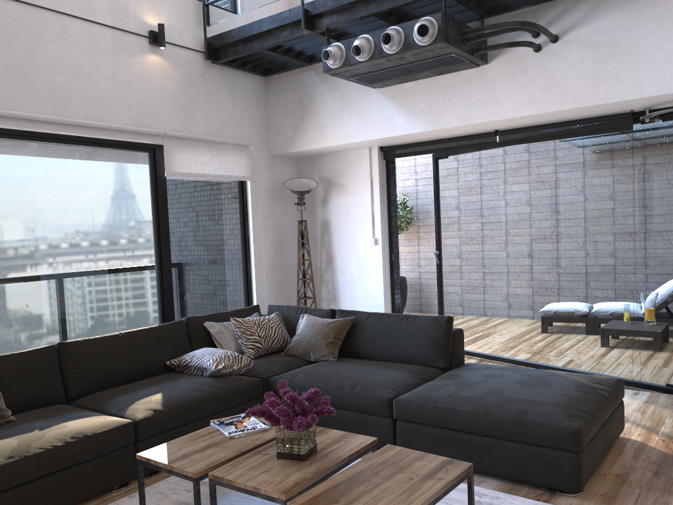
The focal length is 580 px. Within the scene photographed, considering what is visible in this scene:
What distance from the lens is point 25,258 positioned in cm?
390

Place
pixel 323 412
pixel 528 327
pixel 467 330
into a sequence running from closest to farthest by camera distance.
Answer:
pixel 323 412 < pixel 528 327 < pixel 467 330

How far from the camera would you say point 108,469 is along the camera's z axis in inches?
116

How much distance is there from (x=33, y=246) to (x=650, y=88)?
417cm

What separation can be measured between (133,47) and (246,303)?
7.87ft

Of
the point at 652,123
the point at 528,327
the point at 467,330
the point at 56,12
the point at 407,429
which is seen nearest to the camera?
the point at 407,429

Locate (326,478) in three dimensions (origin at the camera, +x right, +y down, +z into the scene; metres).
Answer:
(-0.04, 0.86, 2.31)

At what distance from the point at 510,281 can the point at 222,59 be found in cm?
323

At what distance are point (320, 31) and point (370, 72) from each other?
49 centimetres

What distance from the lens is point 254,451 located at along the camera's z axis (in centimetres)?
254

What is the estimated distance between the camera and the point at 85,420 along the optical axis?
3031 millimetres

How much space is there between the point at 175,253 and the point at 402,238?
4757mm

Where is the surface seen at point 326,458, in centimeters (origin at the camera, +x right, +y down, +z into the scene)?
(-4, 82, 242)

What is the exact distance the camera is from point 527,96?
4150 millimetres

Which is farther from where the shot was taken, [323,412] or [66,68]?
[66,68]

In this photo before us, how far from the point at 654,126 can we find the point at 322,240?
10.00ft

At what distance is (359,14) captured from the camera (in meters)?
4.15

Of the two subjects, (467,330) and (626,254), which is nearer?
(626,254)

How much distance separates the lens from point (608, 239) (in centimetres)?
459

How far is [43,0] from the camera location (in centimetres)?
392

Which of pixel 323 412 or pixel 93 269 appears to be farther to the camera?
pixel 93 269

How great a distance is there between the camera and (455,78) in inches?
176

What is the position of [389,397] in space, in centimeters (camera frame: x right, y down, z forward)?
(30, 77, 330)
